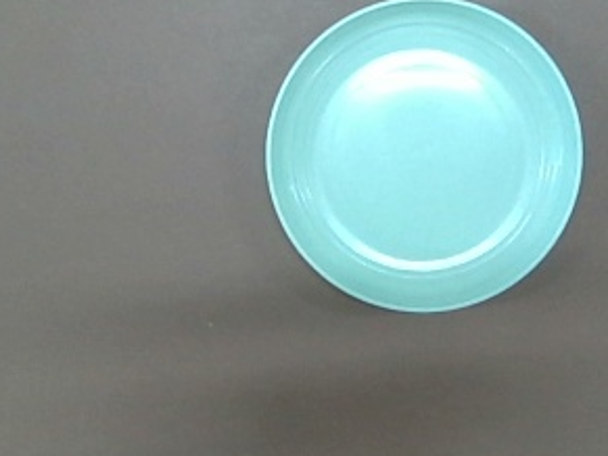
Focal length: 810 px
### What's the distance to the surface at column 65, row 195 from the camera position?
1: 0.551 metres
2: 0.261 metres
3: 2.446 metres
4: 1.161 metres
1

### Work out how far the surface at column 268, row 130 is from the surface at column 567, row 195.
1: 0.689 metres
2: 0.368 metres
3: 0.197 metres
3

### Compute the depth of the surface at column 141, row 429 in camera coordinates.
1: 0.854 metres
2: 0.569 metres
2

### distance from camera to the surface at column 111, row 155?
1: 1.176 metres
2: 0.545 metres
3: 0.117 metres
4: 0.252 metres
2

